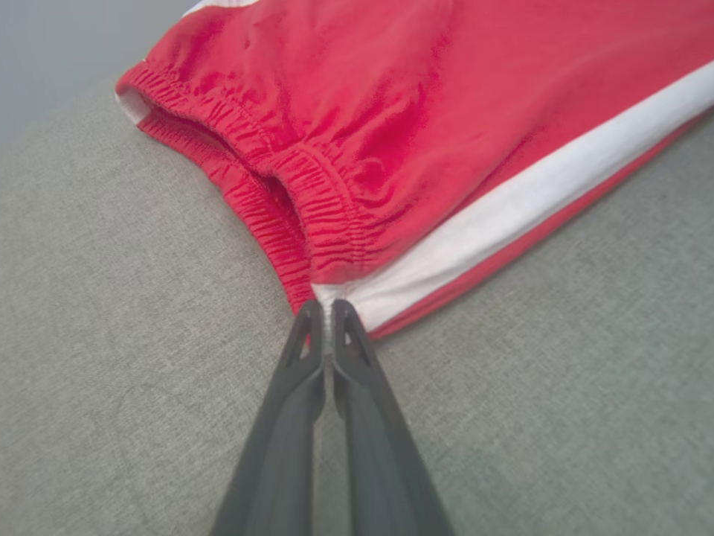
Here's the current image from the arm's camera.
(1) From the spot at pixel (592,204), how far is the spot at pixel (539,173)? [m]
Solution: 0.043
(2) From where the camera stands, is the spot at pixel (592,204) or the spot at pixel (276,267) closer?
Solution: spot at pixel (276,267)
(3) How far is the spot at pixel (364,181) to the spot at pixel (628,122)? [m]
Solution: 0.105
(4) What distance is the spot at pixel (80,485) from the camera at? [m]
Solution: 0.109
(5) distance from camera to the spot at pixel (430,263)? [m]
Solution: 0.126
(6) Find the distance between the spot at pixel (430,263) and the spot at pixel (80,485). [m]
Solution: 0.139
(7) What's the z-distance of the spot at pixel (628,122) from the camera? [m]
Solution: 0.144
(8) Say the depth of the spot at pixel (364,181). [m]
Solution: 0.132
